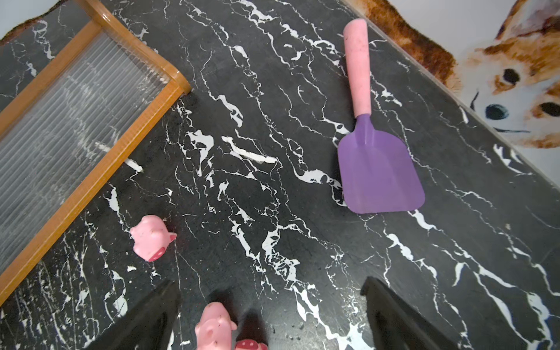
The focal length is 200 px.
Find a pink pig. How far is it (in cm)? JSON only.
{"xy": [152, 237], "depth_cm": 19.5}
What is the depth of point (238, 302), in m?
0.200
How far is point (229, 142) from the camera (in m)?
0.242
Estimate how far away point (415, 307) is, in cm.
18.5
